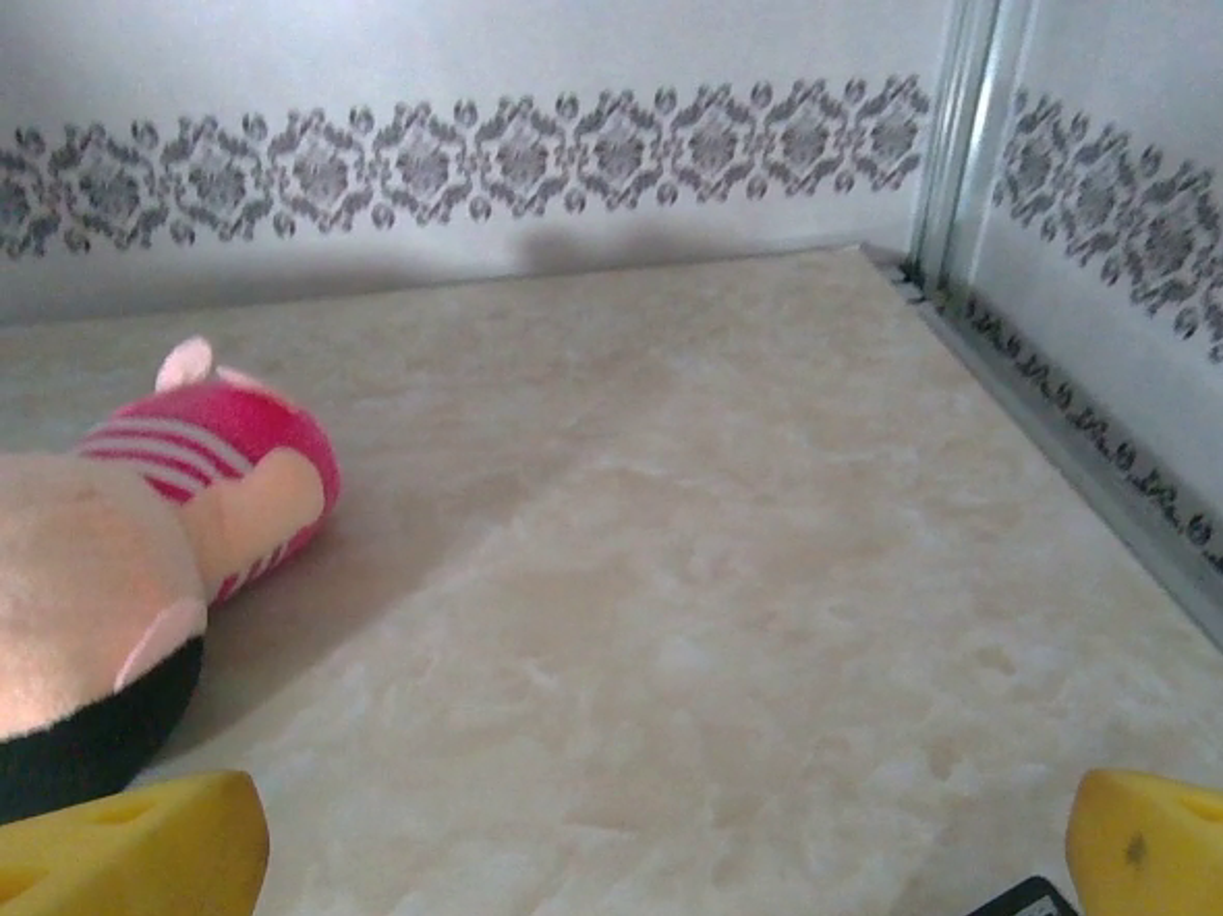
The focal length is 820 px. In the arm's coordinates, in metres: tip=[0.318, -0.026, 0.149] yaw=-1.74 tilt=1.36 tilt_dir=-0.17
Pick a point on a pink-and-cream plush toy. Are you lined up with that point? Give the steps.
Pink-and-cream plush toy: at (135, 529)
Going straight down, the gripper lands: below the picture
Offset right in the picture ≈ -0.153 m
Offset up in the picture ≈ 0.128 m
Picture right, in the arm's axes = (cos(yaw), sin(yaw)) = (cos(-1.74), sin(-1.74)) = (-0.168, -0.986)
Picture up, in the arm's axes = (-sin(yaw), cos(yaw)) = (0.986, -0.168)
Move = offset right × picture right + offset up × picture up = -0.153 × (-0.168, -0.986) + 0.128 × (0.986, -0.168) = (0.152, 0.129) m
Goal = tip + move = (0.318, -0.026) + (0.152, 0.129) = (0.470, 0.103) m
Length of the move = √(0.152² + 0.129²) = 0.199 m
Lined up (within 0.02 m)? 0.199 ≥ 0.02, so no
